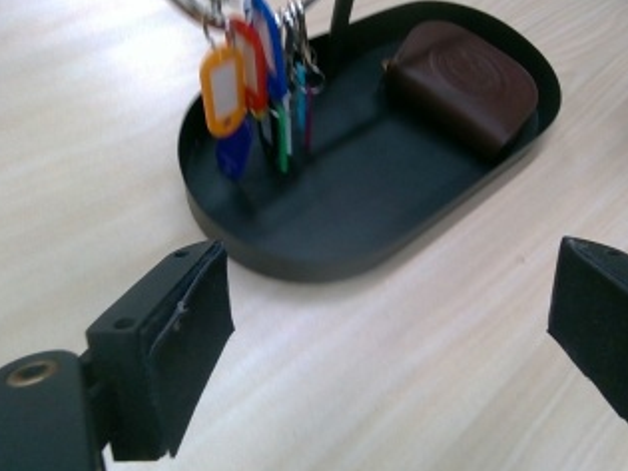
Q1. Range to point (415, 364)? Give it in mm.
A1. That's 228 mm.

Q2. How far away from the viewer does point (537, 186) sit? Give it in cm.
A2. Looks like 29.9 cm.

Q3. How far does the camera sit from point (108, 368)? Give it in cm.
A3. Approximately 6.7 cm.

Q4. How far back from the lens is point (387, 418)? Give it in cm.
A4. Maybe 21.4 cm.

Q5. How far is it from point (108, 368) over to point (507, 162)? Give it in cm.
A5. The distance is about 27.1 cm.

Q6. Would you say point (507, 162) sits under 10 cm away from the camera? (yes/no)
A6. no

